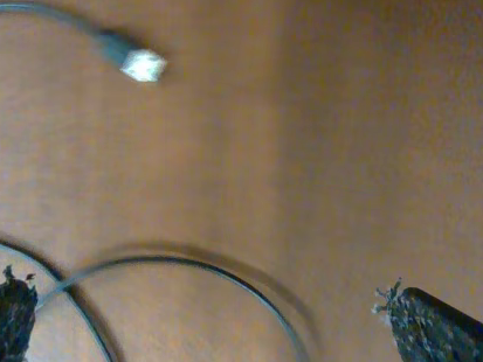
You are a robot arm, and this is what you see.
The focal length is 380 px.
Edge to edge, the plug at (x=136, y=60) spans 1.6 cm.
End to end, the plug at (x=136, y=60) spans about 3.5 cm.
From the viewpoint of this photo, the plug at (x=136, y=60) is 20.2 cm away.
